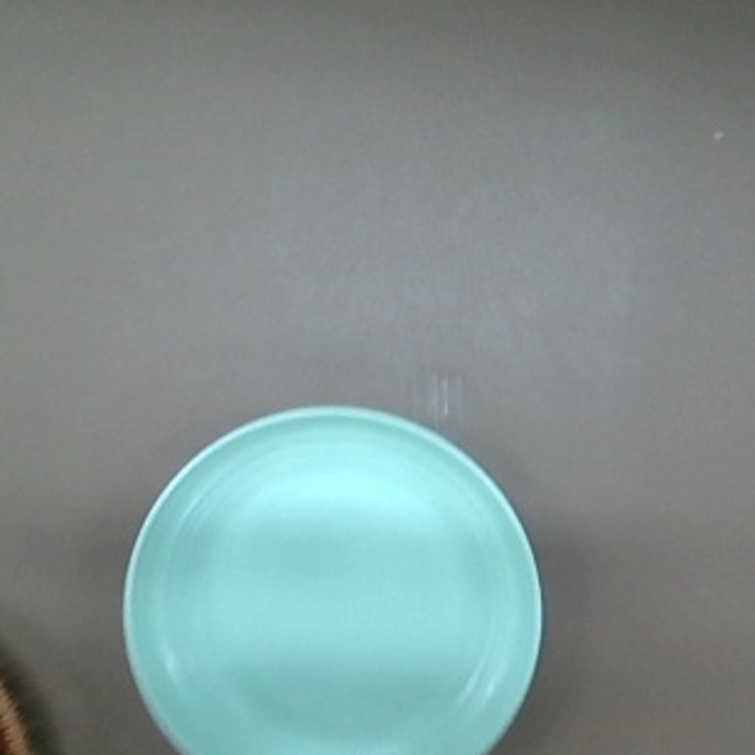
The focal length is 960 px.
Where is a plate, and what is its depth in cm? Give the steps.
Position in the image: (333, 606)
Edge pixels: (126, 612), (539, 612)
Size in pixels = 539 - 126 = 413 px
True size: about 19.7 cm
Depth = focal length * true size / size in pixels = 960 * 19.7 / 413 = 45.8 cm
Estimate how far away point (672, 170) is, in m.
0.458
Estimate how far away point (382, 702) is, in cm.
47.8
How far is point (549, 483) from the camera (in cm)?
47.3
